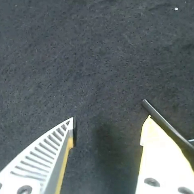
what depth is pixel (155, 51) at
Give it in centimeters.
About 13.5 centimeters.

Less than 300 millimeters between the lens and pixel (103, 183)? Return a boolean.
true

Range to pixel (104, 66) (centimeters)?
The camera is 14.1 centimeters from pixel (104, 66).

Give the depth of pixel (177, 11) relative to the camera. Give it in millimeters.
Maybe 134 millimeters.

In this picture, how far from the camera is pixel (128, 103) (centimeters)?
Its depth is about 13.5 centimeters.

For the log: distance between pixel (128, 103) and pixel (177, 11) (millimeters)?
About 74 millimeters apart.

